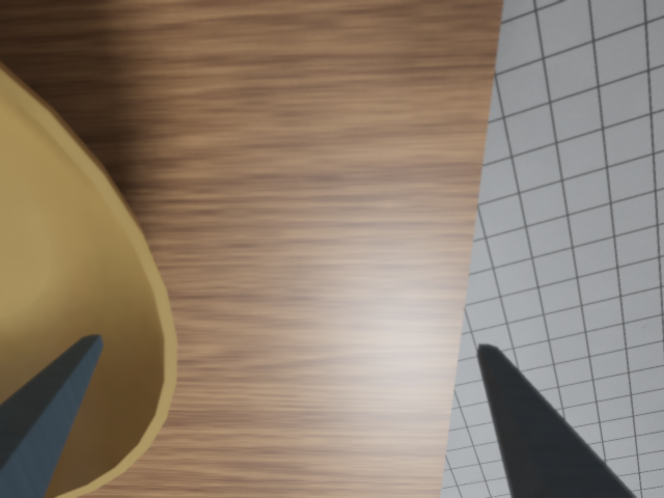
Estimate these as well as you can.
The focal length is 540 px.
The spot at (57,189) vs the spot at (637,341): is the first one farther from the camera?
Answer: No.
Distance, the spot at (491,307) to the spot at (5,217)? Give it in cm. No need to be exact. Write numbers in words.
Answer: Fifteen centimetres.
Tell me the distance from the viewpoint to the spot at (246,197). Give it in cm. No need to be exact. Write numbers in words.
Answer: Fifteen centimetres.
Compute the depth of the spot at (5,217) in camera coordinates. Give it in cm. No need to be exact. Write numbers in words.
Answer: Fifteen centimetres.
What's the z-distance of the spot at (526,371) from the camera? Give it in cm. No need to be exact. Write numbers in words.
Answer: Nineteen centimetres.
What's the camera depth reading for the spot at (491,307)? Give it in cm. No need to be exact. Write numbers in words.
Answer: Eighteen centimetres.
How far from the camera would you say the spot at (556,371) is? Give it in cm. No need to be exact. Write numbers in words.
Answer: Nineteen centimetres.
